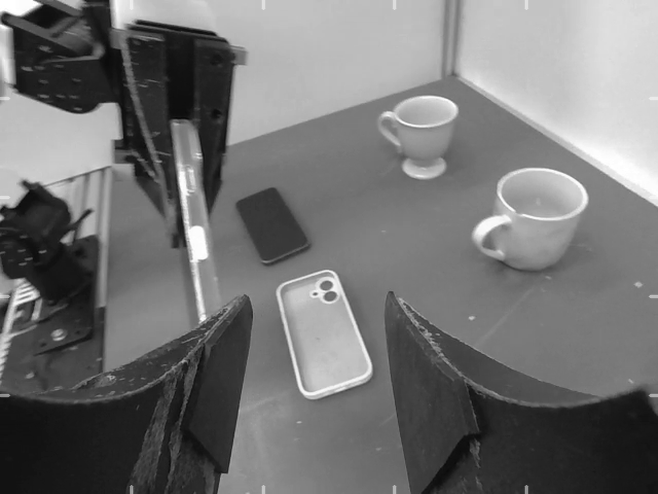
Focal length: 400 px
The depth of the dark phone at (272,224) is 57.5 centimetres.
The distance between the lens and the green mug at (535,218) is 40.4 centimetres.
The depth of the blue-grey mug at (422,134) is 54.9 centimetres.
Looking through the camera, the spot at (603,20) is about 53.5 centimetres away.
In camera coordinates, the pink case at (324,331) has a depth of 44.6 centimetres.
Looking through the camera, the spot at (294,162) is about 69.1 centimetres away.
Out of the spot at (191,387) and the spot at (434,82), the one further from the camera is the spot at (434,82).
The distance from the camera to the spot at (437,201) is 57.4 centimetres.
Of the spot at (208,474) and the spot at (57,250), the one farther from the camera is the spot at (57,250).
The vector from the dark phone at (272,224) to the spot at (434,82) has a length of 50.2 centimetres.
